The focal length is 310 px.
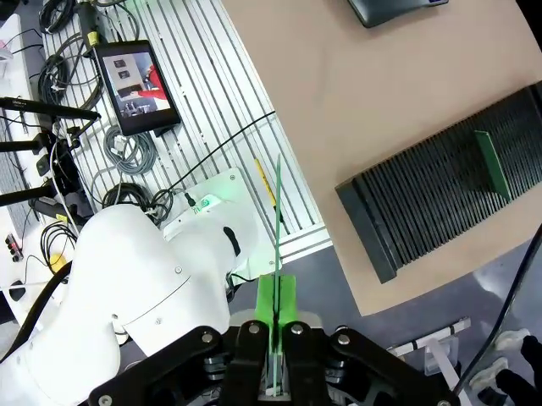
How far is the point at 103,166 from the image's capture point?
0.689 metres

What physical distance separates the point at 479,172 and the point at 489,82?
0.179 metres

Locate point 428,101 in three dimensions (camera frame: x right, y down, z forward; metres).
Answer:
(0.271, -0.191, 0.450)

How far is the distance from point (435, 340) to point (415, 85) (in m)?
1.452

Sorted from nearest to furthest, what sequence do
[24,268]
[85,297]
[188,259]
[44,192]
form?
[85,297]
[188,259]
[44,192]
[24,268]

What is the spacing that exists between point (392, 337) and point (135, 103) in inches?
63.01

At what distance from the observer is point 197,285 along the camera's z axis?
0.353 m

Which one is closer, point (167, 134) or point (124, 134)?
point (124, 134)

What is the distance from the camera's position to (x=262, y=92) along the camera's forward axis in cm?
61.1

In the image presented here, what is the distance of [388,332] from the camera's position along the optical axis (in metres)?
1.465

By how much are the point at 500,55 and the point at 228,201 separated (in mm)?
654

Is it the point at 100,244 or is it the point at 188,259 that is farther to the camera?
the point at 188,259

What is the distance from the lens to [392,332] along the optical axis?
4.794ft

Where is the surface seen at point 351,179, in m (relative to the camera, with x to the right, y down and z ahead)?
(0.128, -0.051, 0.472)

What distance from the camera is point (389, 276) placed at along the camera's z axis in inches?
18.34

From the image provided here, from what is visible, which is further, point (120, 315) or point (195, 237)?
point (195, 237)

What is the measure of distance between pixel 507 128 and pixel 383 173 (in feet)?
0.885

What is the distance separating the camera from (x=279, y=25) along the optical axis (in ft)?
1.503

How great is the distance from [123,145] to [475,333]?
194.5cm

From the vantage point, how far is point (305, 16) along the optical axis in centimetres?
44.9

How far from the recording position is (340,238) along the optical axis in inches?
20.19

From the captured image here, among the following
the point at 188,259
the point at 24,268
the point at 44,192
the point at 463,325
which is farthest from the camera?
the point at 463,325

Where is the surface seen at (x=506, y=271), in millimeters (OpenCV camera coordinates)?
(1320, 340, 1312)
